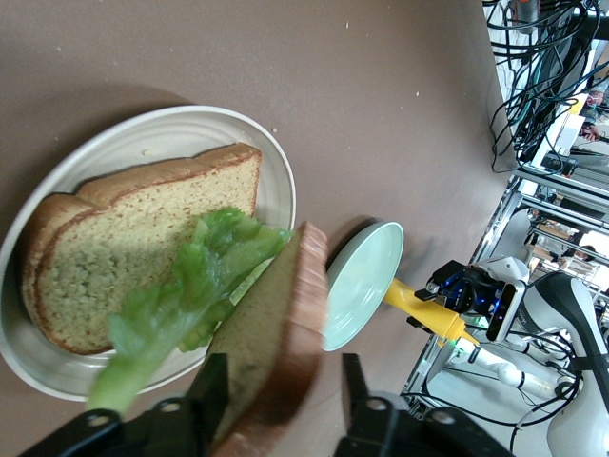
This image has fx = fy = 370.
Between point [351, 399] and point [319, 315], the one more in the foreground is point [351, 399].
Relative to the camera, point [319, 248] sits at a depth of 8.0 inches.
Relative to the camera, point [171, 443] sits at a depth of 3.6 inches.
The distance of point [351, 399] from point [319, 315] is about 1.8 inches.
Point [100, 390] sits 6.7 inches from the camera.
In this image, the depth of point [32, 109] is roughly 6.2 inches.
